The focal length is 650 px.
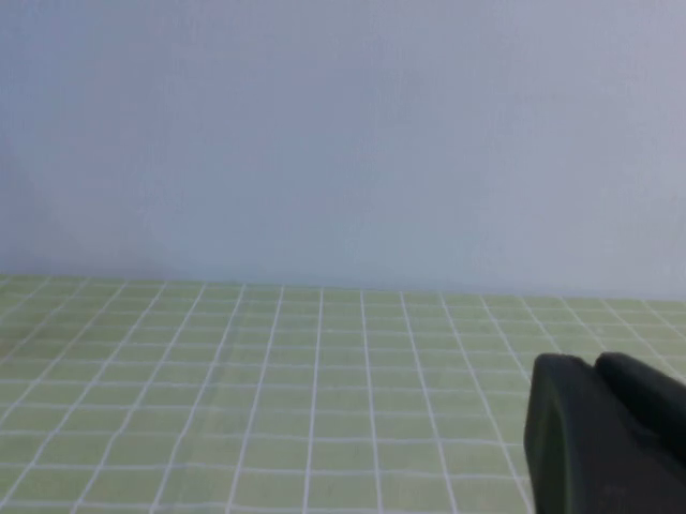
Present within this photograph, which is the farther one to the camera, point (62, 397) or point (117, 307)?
point (117, 307)

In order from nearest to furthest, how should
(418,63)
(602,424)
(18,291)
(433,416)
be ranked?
(602,424) → (433,416) → (418,63) → (18,291)

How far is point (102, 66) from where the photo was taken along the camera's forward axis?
0.69m

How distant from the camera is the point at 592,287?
2.547 feet

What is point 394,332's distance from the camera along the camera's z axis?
0.67 metres

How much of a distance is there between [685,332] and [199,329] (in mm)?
500

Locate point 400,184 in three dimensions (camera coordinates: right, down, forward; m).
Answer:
(0.069, -0.092, 0.733)

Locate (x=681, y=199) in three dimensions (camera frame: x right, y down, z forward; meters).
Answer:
(0.384, -0.075, 0.734)

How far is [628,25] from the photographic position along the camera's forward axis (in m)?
0.66

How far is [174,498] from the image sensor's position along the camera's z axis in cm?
42.0

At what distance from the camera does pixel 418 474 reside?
445 millimetres

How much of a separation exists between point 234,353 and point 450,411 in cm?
21.5

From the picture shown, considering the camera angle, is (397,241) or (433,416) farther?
(397,241)

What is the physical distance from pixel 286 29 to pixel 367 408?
0.40 metres

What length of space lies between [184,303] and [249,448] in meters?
0.30

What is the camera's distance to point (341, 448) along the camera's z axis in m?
0.47

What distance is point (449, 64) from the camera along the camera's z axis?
681 millimetres

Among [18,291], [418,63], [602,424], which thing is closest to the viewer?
[602,424]

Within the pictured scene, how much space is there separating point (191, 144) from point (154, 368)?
0.27 meters

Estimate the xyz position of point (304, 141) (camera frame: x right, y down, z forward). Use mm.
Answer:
(-38, -138, 717)

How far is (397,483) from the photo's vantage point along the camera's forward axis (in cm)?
43.7

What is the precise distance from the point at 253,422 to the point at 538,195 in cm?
42.3

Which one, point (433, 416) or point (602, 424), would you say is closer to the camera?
point (602, 424)
